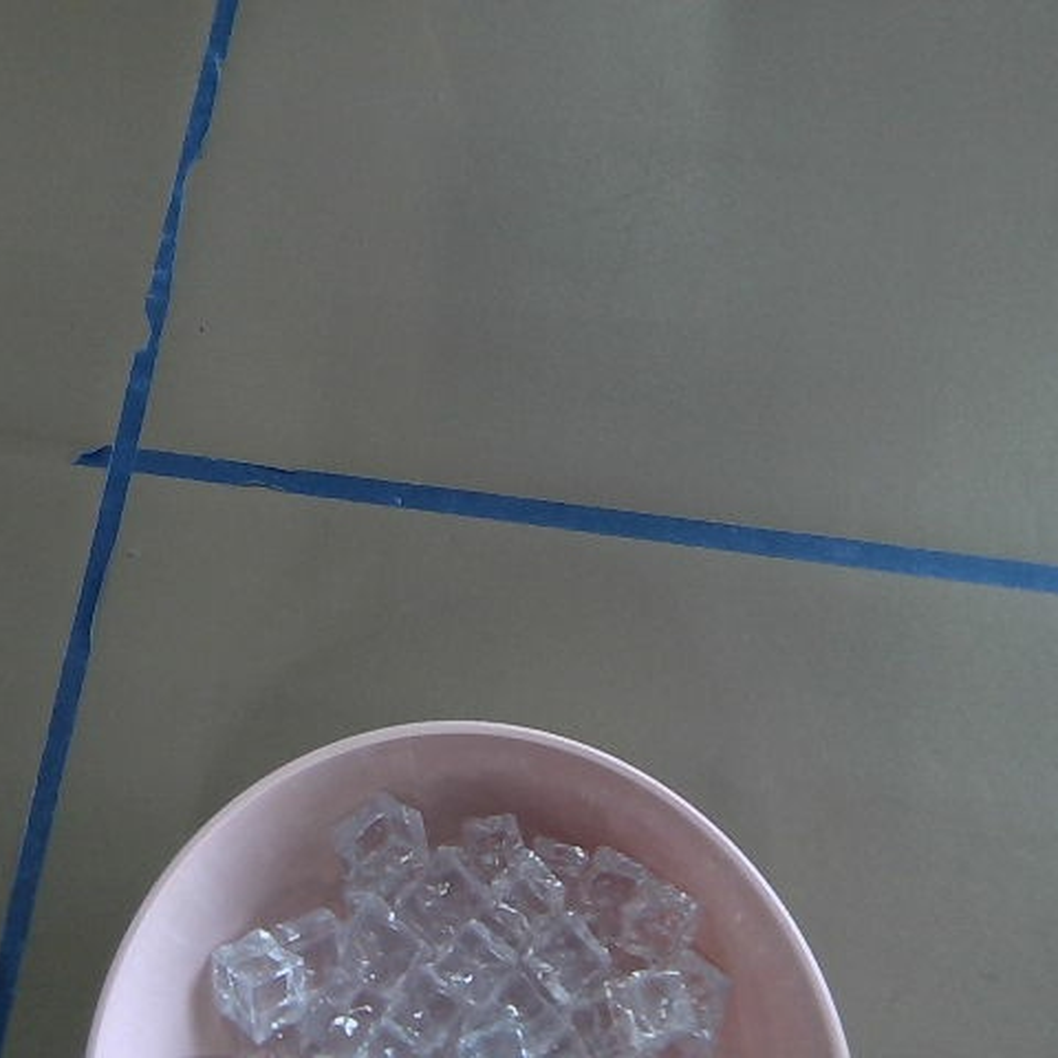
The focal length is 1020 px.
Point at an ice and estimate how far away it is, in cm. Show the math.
Pixel: (261, 979)
Opposite edges: (219, 1008), (297, 959)
Span in pixels = sqrt((297 - 219)^2 + (1008 - 959)^2) = 92 px
Actual span: about 2.9 cm
Distance from the camera = focal length * actual span / span in pixels = 1020 * 2.9 / 92 = 32.2 cm
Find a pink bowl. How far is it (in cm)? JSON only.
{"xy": [261, 865], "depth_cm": 31.8}
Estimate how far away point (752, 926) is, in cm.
28.4
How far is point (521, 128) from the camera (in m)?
0.421
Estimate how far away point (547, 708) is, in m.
0.374
